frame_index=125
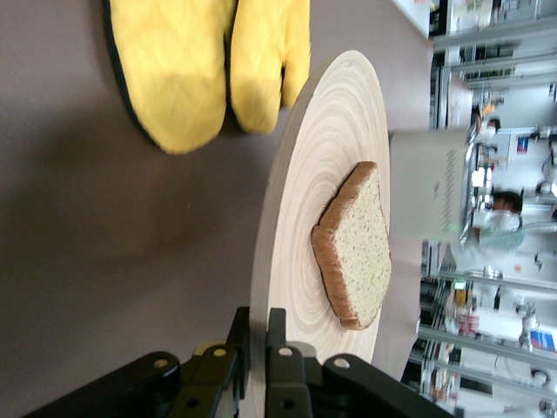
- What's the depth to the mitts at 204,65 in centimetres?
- Around 25.5 centimeters.
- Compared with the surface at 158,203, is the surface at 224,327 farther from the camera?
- Yes.
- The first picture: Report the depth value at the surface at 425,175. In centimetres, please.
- Around 70.6 centimeters.
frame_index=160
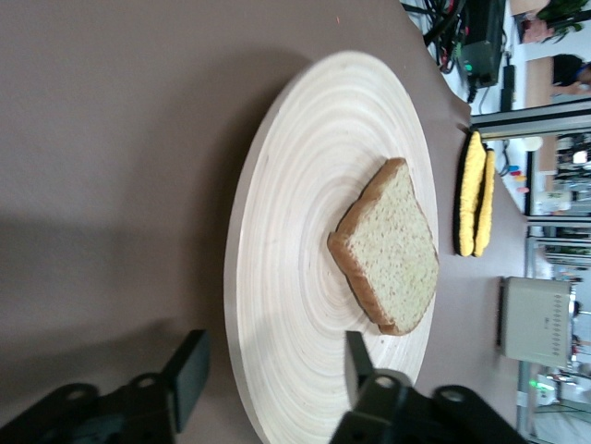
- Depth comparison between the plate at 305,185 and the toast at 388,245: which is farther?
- The toast.
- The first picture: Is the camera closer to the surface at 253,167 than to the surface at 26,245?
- No.
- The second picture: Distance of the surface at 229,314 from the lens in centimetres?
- Around 16.1 centimeters.
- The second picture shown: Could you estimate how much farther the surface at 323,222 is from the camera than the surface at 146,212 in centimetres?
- Around 10.2 centimeters.
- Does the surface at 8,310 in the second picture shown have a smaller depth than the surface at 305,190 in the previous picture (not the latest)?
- Yes.
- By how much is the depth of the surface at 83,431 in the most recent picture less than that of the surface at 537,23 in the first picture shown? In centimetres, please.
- 94.4 centimeters.
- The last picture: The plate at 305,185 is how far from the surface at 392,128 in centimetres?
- Around 13.2 centimeters.
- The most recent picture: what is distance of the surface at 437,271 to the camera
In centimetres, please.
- Around 37.6 centimeters.
